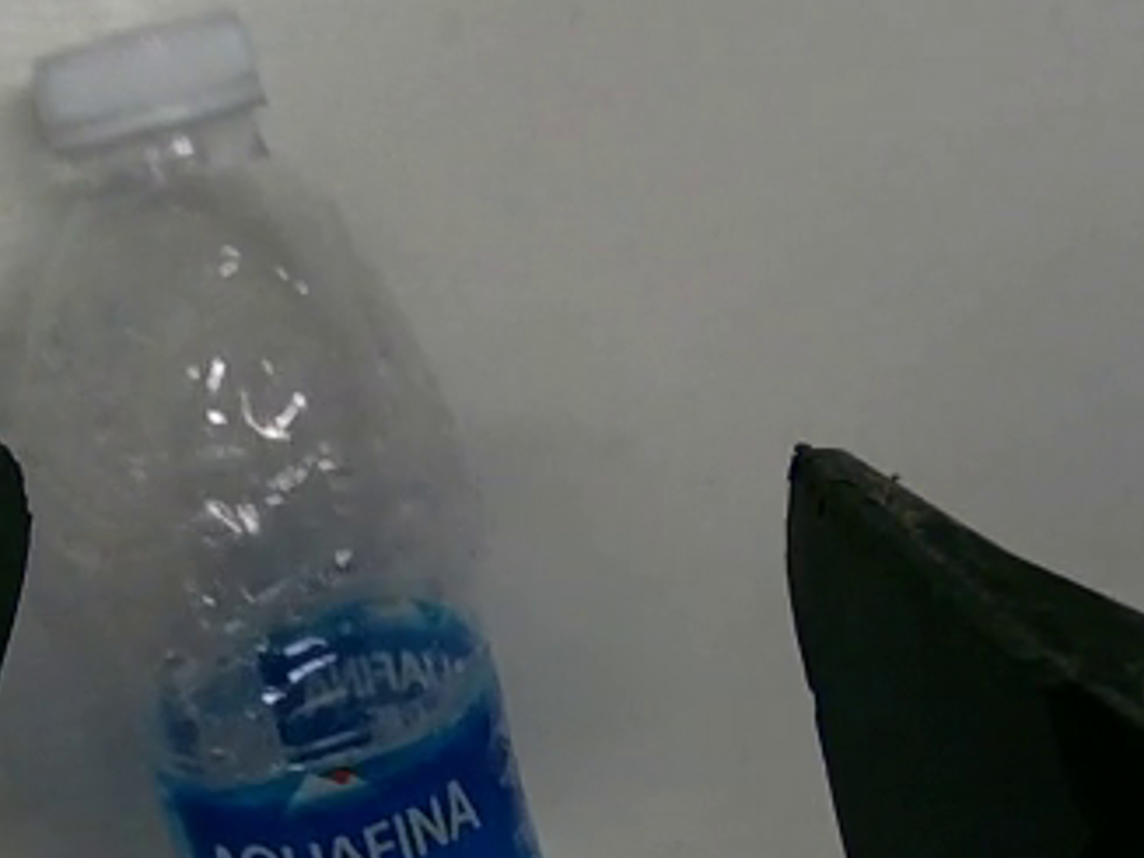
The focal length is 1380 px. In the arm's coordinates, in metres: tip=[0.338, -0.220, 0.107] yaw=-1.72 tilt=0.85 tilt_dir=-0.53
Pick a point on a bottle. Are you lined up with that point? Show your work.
Bottle: at (253, 499)
Where the gripper would land if lowered vertically: (211, 362)
Gap right in the picture ~ 0.004 m
Gap up in the picture ~ -0.021 m
Picture right, in the arm's axes = (cos(yaw), sin(yaw)) = (cos(-1.72), sin(-1.72)) = (-0.149, -0.989)
Picture up, in the arm's axes = (-sin(yaw), cos(yaw)) = (0.989, -0.149)
Move = gap right * picture right + gap up * picture up = 0.004 * (-0.149, -0.989) + (-0.021) * (0.989, -0.149) = (-0.021, -0.001) m
Target = tip + move = (0.338, -0.220) + (-0.021, -0.001) = (0.317, -0.221) m
Distance to move = sqrt((-0.021)**2 + (-0.001)**2) = 0.021 m
Lined up (within 0.02 m)? 0.021 >= 0.02, so no
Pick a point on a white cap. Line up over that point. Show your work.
White cap: at (183, 71)
Where the gripper would land if lowered vertically: (211, 362)
Gap right in the picture ~ -0.004 m
Gap up in the picture ~ 0.049 m
Picture right, in the arm's axes = (cos(yaw), sin(yaw)) = (cos(-1.72), sin(-1.72)) = (-0.149, -0.989)
Picture up, in the arm's axes = (-sin(yaw), cos(yaw)) = (0.989, -0.149)
Move = gap right * picture right + gap up * picture up = -0.004 * (-0.149, -0.989) + 0.049 * (0.989, -0.149) = (0.049, -0.003) m
Target = tip + move = (0.338, -0.220) + (0.049, -0.003) = (0.387, -0.223) m
Distance to move = sqrt(0.049**2 + (-0.003)**2) = 0.049 m
Lined up before moving (within 0.02 m)? 0.049 >= 0.02, so no
